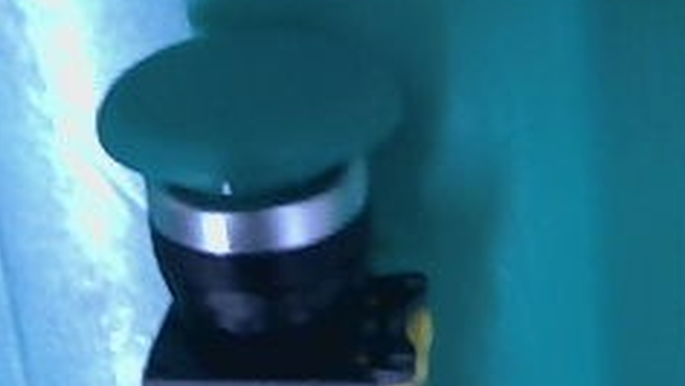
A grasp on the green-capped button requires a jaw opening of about 4.0 cm.
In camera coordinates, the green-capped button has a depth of 17.3 cm.
